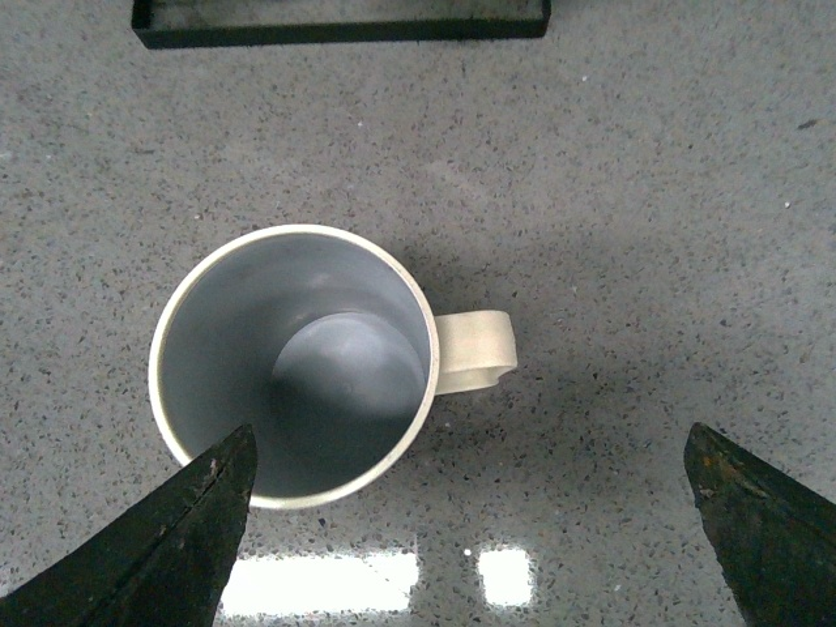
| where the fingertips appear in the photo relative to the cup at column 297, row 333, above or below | below |
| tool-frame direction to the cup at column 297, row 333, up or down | down |
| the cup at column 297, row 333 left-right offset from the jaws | left by 6.5 cm |
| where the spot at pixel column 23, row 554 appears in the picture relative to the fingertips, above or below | below |
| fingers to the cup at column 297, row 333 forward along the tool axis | 13.2 cm |
